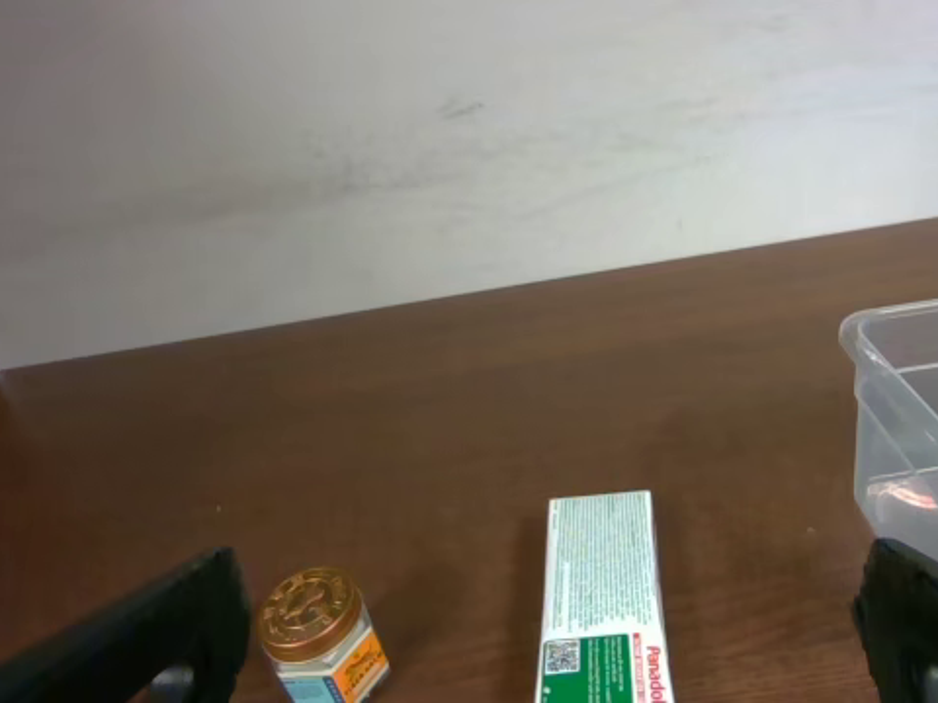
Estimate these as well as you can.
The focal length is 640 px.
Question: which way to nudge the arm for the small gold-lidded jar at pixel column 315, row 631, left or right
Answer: left

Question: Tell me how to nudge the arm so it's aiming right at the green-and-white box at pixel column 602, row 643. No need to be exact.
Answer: 17 mm right / 135 mm down

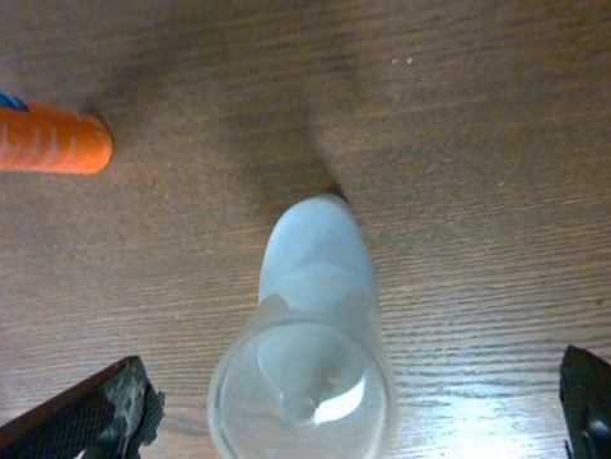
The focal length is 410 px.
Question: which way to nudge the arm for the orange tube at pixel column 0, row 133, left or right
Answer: left

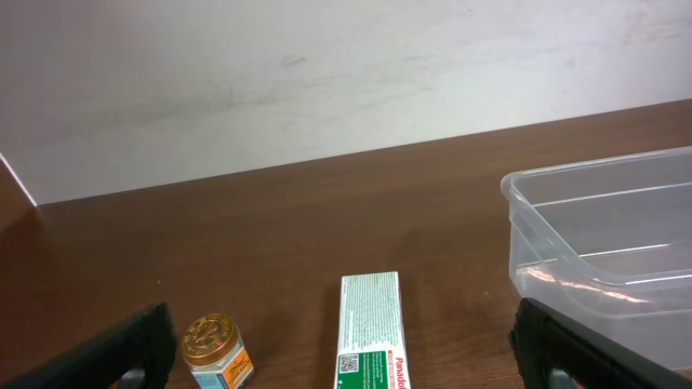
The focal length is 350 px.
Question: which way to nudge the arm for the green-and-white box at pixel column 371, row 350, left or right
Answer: right

